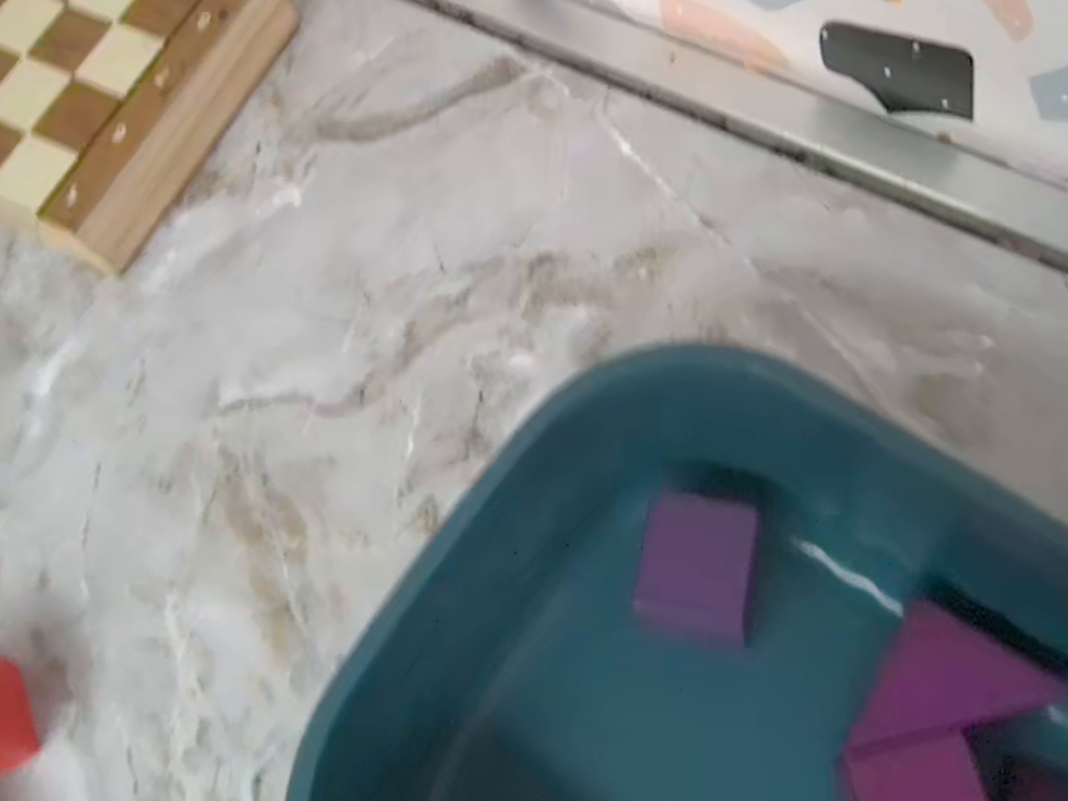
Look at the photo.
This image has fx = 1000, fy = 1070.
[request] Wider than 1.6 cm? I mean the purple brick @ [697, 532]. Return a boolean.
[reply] True
